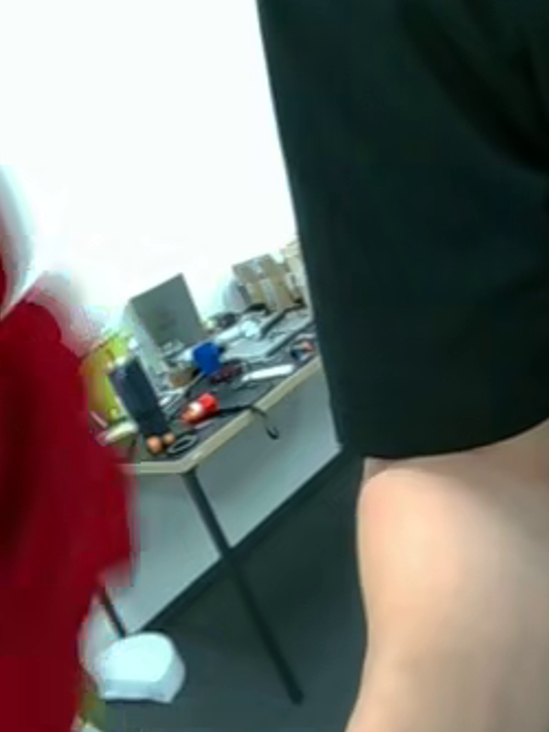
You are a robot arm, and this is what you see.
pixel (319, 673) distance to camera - 2.27 meters
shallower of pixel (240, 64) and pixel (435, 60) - pixel (435, 60)
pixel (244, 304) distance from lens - 3.22 meters
